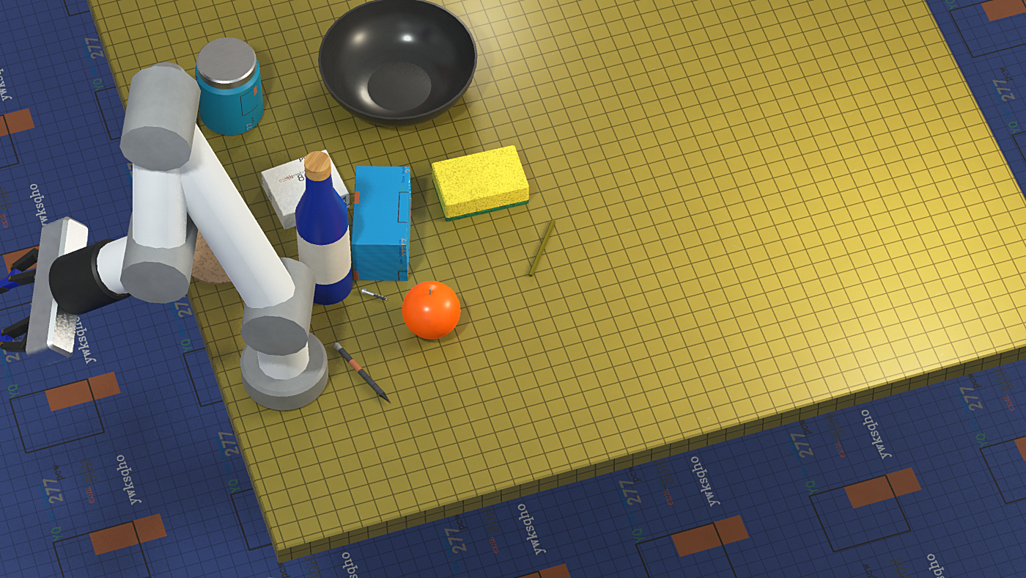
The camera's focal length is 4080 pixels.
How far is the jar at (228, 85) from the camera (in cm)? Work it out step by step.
True size ≈ 11.9 cm
Endpoints: (224, 37), (233, 134)
Size in pixels = √((233 − 224)² + (134 − 37)²) = 97 px
Distance = focal length × true size ÷ size in pixels = 4080 × 11.9 ÷ 97 = 500.5 cm
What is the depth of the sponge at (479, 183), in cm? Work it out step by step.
True size ≈ 10.7 cm
Endpoints: (436, 193), (524, 173)
Size in pixels = √((524 − 436)² + (193 − 173)²) = 90 px
Distance = focal length × true size ÷ size in pixels = 4080 × 10.7 ÷ 90 = 485.1 cm
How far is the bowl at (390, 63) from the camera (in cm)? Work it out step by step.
True size ≈ 19.1 cm
Endpoints: (318, 63), (476, 63)
Size in pixels = 476 − 318 = 158 px
Distance = focal length × true size ÷ size in pixels = 4080 × 19.1 ÷ 158 = 493.2 cm
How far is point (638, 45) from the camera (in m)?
4.988
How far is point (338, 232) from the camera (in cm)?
465.9
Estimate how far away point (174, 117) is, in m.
4.293
